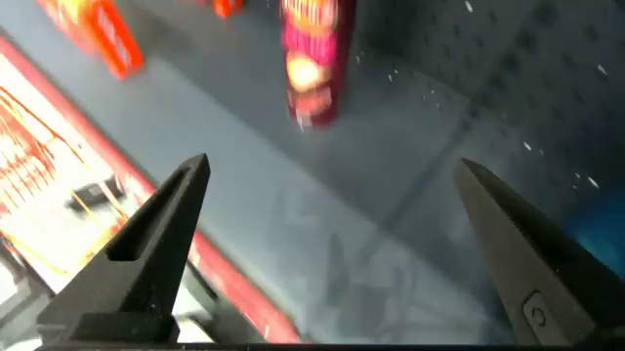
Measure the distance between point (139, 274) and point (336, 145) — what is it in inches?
13.81

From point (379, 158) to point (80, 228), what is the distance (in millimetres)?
1504

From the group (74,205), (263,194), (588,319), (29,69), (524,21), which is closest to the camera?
(588,319)

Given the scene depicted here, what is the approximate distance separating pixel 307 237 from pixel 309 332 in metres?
0.093

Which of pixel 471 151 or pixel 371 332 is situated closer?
pixel 371 332

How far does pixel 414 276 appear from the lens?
1.088ft

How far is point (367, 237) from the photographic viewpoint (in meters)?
0.351

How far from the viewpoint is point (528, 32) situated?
288mm

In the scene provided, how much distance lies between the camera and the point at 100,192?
1446mm

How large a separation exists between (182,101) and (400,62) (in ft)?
0.962

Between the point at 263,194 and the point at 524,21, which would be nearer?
the point at 524,21

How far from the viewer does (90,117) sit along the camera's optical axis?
43.2 centimetres

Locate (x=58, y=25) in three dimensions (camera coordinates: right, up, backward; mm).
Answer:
(-402, 239, -518)

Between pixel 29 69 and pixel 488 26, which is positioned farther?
pixel 29 69

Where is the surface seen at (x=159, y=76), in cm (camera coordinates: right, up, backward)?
(-21.5, 14.2, -46.4)

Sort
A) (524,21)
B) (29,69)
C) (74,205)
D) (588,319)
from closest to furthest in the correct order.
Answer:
1. (588,319)
2. (524,21)
3. (29,69)
4. (74,205)

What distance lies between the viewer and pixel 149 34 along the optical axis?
1.673 ft

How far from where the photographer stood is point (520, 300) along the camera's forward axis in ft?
0.280

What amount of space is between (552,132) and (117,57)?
524 mm

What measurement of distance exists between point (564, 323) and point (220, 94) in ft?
1.452

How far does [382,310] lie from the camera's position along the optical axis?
31.3 cm

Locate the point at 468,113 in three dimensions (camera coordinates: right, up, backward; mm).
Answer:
(191, 74, -388)

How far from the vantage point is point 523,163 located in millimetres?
383
